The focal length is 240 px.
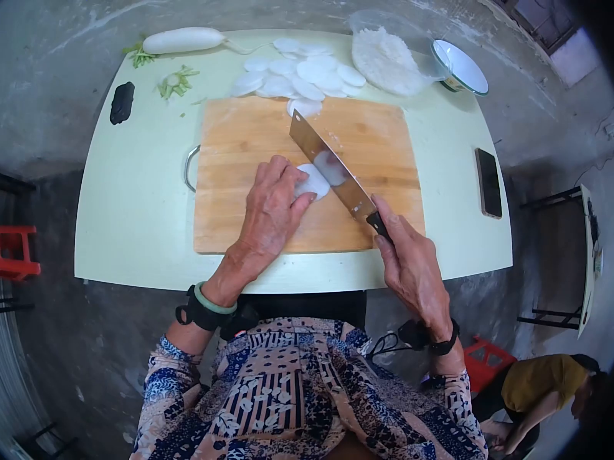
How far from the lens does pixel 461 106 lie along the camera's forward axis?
0.483m

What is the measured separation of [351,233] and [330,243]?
0.120 ft

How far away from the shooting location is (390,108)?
404mm

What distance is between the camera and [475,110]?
0.493 m

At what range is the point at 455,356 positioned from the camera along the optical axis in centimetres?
29.2

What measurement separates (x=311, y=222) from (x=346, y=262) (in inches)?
3.38

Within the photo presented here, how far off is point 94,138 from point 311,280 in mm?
532

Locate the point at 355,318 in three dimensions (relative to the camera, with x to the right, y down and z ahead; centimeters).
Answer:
(12.7, 22.4, 56.6)

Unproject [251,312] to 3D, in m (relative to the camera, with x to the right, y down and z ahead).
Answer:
(-0.079, 0.121, 0.324)

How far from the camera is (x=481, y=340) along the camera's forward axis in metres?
1.350

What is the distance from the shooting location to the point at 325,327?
0.477 meters

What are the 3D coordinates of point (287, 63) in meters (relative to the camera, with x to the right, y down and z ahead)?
(-0.030, -0.333, 0.387)

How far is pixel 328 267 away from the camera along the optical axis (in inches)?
14.42

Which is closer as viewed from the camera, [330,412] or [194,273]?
[330,412]

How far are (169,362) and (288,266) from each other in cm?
23.4

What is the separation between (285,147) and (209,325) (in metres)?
0.296

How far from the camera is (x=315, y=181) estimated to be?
355mm

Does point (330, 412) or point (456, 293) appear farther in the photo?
point (456, 293)

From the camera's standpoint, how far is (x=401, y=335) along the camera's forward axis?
333 mm

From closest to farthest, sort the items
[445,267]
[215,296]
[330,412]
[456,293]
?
1. [330,412]
2. [215,296]
3. [445,267]
4. [456,293]

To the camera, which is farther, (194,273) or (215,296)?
(194,273)

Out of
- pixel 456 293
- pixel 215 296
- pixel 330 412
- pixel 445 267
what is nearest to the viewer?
pixel 330 412

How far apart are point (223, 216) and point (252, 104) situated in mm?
205
